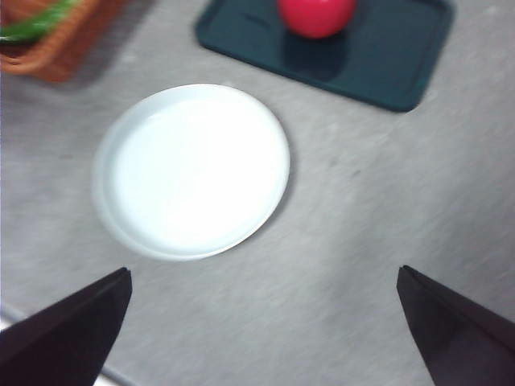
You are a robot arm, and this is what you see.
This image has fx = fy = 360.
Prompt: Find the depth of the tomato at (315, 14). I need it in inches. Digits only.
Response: 14.1

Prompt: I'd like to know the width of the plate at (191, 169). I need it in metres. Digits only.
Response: 0.199

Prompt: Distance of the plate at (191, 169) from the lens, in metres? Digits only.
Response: 0.362

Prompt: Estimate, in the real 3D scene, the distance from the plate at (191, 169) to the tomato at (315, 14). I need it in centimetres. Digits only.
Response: 19.5

